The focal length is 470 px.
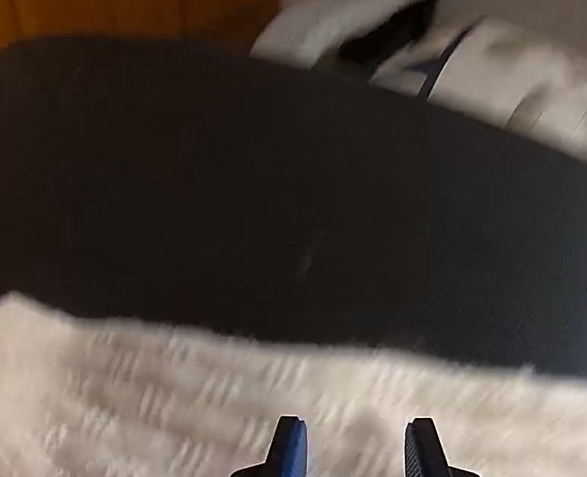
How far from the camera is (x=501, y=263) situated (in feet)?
0.659

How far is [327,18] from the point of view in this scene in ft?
1.593

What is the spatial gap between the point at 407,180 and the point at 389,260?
6.0cm

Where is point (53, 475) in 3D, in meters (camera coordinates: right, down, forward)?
(-0.094, 0.084, 0.145)

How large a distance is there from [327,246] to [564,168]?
0.160 meters

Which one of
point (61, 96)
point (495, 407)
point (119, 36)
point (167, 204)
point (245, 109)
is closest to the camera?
point (495, 407)

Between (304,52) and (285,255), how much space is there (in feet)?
1.035

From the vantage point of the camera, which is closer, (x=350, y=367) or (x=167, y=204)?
(x=350, y=367)

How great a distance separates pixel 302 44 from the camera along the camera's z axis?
18.00 inches

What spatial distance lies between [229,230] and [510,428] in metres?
0.153

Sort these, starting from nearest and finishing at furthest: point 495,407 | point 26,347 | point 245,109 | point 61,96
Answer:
point 495,407, point 26,347, point 245,109, point 61,96

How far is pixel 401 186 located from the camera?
24.2 cm

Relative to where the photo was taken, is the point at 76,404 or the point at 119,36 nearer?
the point at 76,404

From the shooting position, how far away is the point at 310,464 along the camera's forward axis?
0.142m

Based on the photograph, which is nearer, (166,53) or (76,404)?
(76,404)

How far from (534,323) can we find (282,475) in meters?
0.138

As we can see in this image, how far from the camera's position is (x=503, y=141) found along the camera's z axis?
27.1 cm

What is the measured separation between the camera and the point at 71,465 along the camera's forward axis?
147 millimetres

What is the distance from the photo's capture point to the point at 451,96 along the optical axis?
0.504 metres

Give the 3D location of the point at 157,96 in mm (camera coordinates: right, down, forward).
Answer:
(-105, -110, 339)

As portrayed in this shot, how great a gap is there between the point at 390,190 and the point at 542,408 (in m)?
0.134

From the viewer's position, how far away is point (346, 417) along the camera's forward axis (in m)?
0.152

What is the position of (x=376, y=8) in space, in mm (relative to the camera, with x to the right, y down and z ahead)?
(96, -299, 549)
